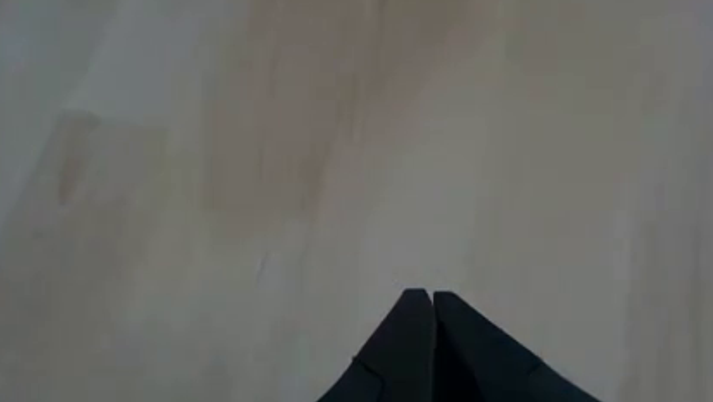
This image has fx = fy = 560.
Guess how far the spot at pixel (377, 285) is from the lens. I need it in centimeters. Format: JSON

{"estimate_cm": 15.5}

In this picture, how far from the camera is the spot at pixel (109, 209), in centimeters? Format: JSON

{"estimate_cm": 17.0}

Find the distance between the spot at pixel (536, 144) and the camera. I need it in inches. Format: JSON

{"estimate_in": 6.7}

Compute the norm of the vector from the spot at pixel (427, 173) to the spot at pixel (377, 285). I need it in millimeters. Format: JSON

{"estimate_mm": 37}

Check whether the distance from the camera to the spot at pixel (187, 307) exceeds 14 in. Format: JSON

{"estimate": false}

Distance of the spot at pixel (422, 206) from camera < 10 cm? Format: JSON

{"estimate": false}

